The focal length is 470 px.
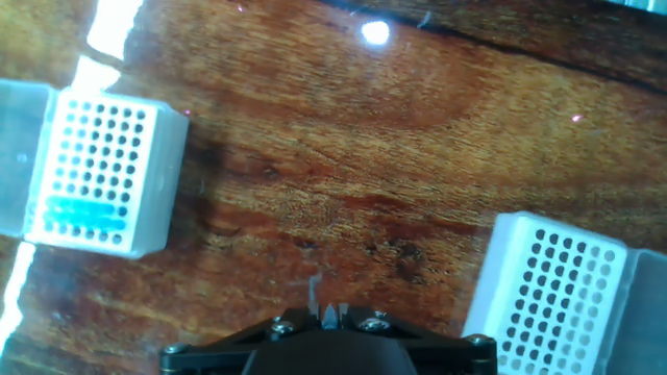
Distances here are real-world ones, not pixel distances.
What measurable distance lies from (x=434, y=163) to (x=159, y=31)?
0.27 m

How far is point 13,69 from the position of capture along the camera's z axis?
1.360 feet

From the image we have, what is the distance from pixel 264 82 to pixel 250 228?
0.417 feet

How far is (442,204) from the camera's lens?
0.40 meters

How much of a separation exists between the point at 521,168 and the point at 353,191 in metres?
0.14

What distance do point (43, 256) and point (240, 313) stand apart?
17.7 cm

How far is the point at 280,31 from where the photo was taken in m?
0.41

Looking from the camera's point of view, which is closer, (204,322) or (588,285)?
(588,285)

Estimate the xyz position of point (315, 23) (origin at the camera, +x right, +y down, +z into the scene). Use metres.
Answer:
(-0.019, -0.140, 0.411)

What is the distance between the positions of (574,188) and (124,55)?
15.90 inches

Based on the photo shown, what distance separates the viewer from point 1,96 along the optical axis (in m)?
0.41

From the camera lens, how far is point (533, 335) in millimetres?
340

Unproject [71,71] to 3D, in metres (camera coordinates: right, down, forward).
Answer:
(-0.232, -0.098, 0.414)

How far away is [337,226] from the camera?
40.4 cm

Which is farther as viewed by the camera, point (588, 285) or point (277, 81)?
point (277, 81)

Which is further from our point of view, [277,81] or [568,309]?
[277,81]

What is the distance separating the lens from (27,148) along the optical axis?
41.0 cm

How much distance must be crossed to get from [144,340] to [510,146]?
35.2 centimetres

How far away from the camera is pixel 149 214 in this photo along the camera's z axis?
0.37 meters

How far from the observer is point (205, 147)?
409 mm

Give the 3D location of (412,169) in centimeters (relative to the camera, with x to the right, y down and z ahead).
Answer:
(6.5, -1.2, 40.4)
